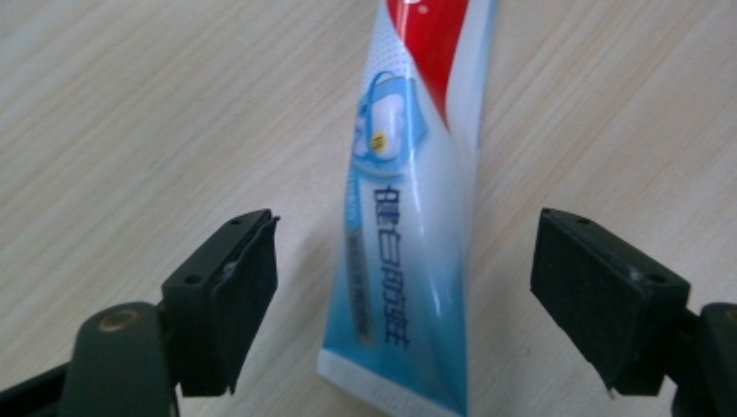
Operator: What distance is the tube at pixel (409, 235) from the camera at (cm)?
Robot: I'd say 9.9 centimetres.
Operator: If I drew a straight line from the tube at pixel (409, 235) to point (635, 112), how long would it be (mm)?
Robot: I get 108 millimetres.
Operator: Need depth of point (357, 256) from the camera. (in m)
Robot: Looks like 0.108 metres.
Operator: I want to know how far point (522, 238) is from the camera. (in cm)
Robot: The depth is 13.5 centimetres.
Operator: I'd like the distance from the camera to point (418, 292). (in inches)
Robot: Approximately 3.9 inches.
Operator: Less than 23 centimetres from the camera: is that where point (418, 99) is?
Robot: Yes.
